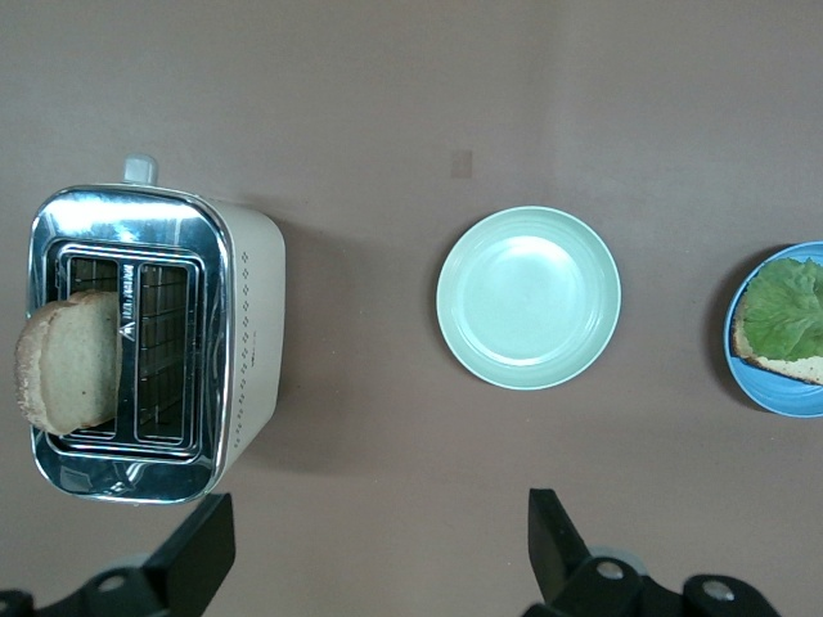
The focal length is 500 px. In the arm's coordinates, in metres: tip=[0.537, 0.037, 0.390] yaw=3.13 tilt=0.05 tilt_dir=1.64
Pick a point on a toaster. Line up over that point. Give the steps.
Toaster: pixel (193, 264)
Spot straight below the gripper: (405, 319)
Gap right in the picture ≈ -0.152 m
Gap up in the picture ≈ 0.072 m
Picture right, in the arm's axes = (cos(yaw), sin(yaw)) = (cos(3.13), sin(3.13)) = (-1.000, 0.012)
Picture up, in the arm's axes = (-sin(yaw), cos(yaw)) = (-0.012, -1.000)
Move = gap right × picture right + gap up × picture up = -0.152 × (-1.000, 0.012) + 0.072 × (-0.012, -1.000) = (0.151, -0.074) m
New position = tip + move = (0.537, 0.037) + (0.151, -0.074) = (0.688, -0.037) m
Distance to move = √(0.151² + (-0.074)²) = 0.168 m
Lined up before the move (within 0.02 m)? 0.168 ≥ 0.02, so no
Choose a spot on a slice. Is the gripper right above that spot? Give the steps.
Slice: pixel (67, 354)
Spot straight below the gripper: (405, 319)
Gap right in the picture ≈ -0.238 m
Gap up in the picture ≈ 0.010 m, after correcting for the viewing angle (in raw pixels, the point is below the landing spot)
Picture right, in the arm's axes = (cos(yaw), sin(yaw)) = (cos(3.13), sin(3.13)) = (-1.000, 0.012)
Picture up, in the arm's axes = (-sin(yaw), cos(yaw)) = (-0.012, -1.000)
Move = gap right × picture right + gap up × picture up = -0.238 × (-1.000, 0.012) + 0.010 × (-0.012, -1.000) = (0.238, -0.013) m
New position = tip + move = (0.537, 0.037) + (0.238, -0.013) = (0.775, 0.024) m
Distance to move = √(0.238² + (-0.013)²) = 0.238 m
Lined up (within 0.02 m)? 0.238 ≥ 0.02, so no
